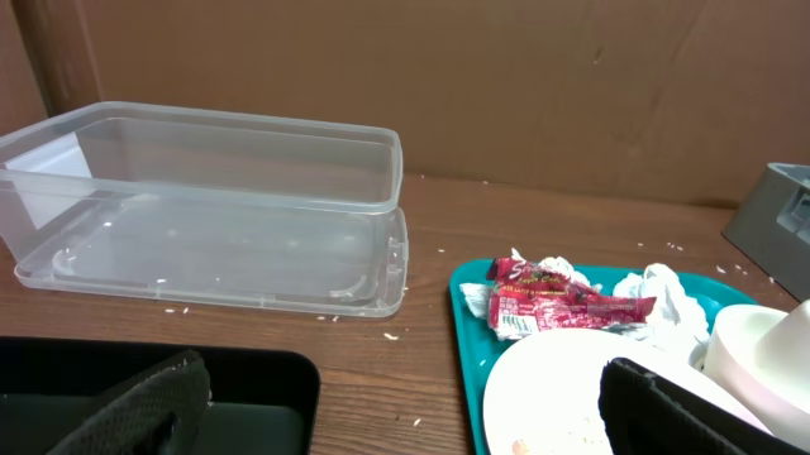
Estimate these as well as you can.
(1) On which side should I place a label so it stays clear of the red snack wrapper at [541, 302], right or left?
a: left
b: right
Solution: a
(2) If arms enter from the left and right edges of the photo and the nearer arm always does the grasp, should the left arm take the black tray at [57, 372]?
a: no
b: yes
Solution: b
